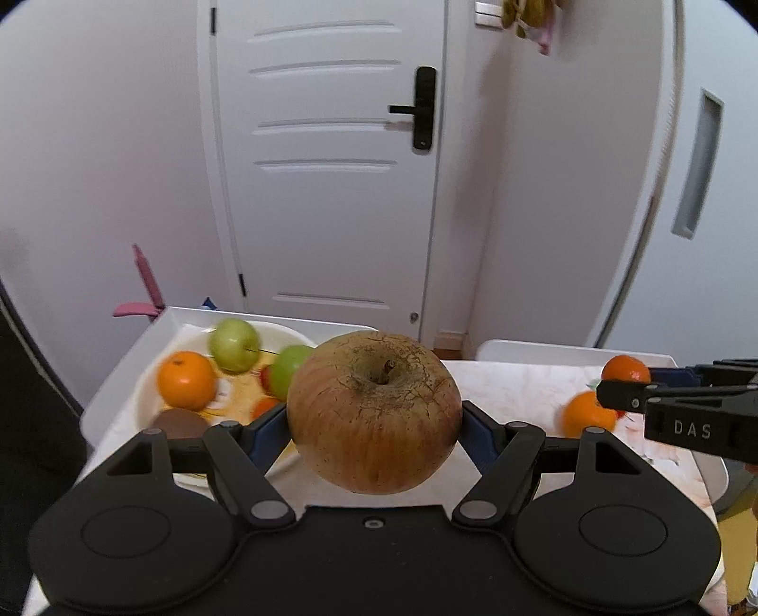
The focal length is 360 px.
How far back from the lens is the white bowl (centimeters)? 29.5cm
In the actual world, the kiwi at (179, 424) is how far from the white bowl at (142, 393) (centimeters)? 7.7cm
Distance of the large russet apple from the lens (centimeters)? 11.6cm
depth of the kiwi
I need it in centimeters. 26.0cm
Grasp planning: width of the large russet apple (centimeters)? 6.6cm
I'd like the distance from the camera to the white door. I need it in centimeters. 110.8cm
